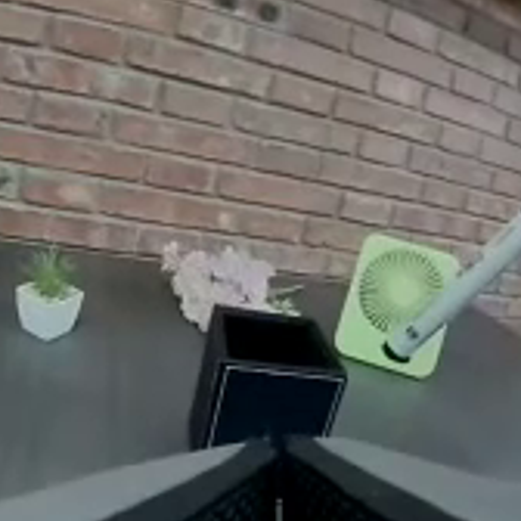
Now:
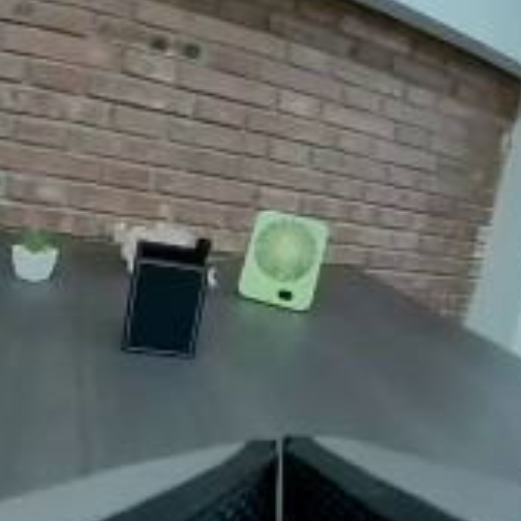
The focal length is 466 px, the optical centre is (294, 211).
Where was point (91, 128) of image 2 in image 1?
[132, 110]
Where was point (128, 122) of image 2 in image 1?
[182, 103]
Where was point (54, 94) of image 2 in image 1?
[84, 63]
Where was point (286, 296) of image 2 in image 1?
[397, 355]
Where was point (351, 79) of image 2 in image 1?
[462, 59]
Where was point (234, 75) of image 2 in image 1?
[320, 47]
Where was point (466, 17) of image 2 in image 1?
out of view
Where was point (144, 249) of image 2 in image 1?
[226, 324]
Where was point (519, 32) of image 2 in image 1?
out of view
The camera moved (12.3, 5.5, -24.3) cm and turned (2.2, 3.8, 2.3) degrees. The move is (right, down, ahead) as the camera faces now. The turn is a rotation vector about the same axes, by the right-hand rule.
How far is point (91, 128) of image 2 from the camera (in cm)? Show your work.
In image 1: (132, 110)
Lens distortion: too large to triangulate
Depth by eye: about 94.1 cm
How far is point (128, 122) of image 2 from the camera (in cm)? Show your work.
In image 1: (182, 103)
Lens distortion: too large to triangulate
Depth by eye: about 97.4 cm
